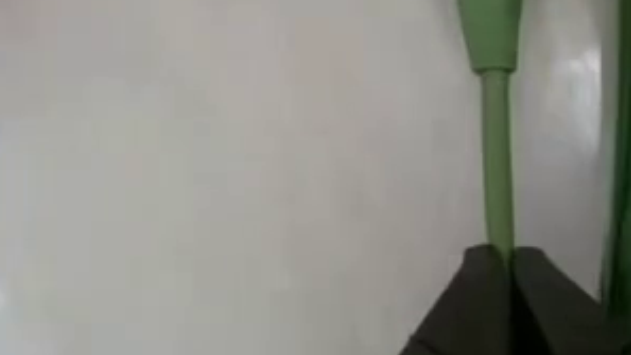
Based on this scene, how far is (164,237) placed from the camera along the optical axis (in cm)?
15.7

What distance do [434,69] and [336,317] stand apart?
55 millimetres

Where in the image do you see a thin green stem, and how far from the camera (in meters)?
[493,162], 0.134 meters

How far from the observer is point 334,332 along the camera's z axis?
0.143 m

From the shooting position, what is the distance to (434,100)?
14.0cm

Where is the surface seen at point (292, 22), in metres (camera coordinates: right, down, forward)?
(-0.004, -0.034, 0.152)

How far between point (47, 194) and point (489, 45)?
105 millimetres

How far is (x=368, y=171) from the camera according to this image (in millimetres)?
143

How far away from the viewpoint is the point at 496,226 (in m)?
0.132

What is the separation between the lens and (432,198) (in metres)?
0.138

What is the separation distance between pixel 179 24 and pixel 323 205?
0.053m

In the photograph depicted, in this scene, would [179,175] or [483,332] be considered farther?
[179,175]

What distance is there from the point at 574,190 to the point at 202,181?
79 millimetres

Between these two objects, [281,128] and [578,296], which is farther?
[281,128]

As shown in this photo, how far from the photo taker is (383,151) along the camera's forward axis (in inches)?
5.61

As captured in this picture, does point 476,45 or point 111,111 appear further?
point 111,111

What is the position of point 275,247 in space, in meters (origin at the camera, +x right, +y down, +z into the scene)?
(-0.008, 0.015, 0.149)

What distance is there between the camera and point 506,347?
0.071m
